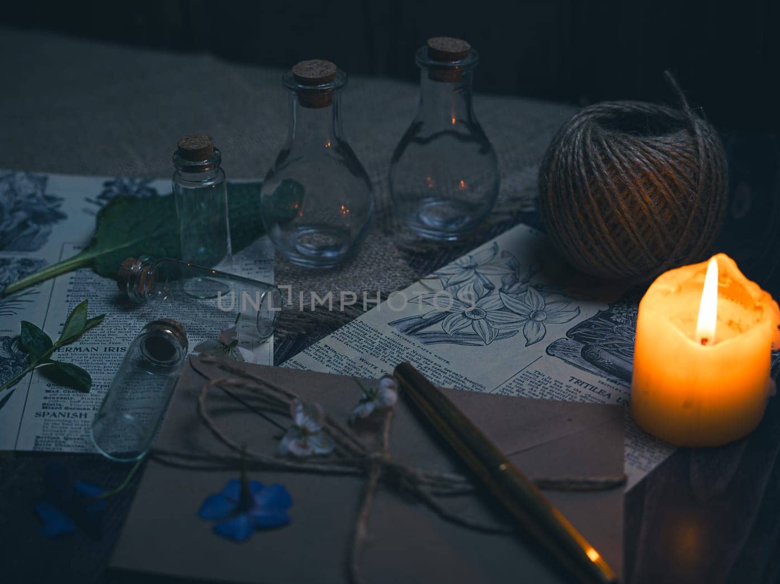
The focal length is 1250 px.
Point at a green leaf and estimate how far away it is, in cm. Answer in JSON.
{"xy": [150, 232], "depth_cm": 56.8}
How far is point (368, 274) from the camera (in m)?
0.551
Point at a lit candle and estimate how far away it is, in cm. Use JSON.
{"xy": [703, 353], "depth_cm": 43.0}
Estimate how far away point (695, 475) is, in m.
0.445
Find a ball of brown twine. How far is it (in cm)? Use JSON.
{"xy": [633, 189], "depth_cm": 49.7}
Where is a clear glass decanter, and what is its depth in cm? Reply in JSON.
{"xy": [316, 174], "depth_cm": 55.1}
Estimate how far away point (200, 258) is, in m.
0.556
